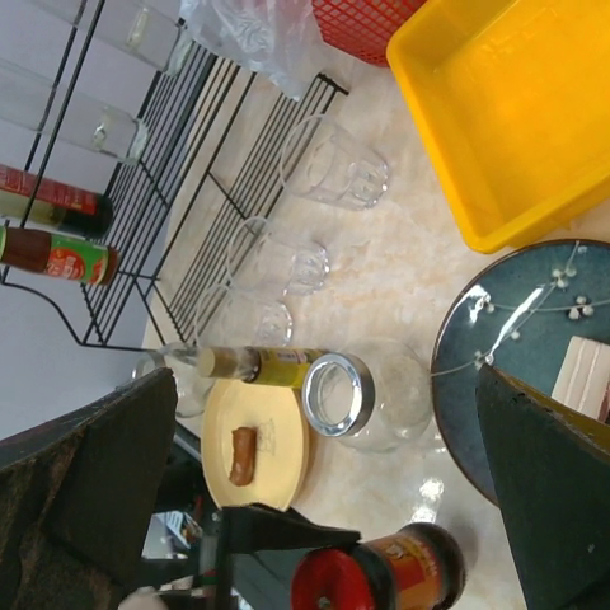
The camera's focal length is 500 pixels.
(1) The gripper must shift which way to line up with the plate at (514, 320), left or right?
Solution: I'd say right.
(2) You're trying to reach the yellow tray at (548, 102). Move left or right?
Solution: right
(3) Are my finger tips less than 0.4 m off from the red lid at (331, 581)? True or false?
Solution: True
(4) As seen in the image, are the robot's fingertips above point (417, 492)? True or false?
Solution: True.
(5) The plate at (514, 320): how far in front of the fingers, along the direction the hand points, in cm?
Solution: The plate at (514, 320) is 17.4 cm ahead.
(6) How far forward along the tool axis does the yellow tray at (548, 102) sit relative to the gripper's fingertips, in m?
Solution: Approx. 0.326 m.
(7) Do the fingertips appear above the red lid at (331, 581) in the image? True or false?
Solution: True.
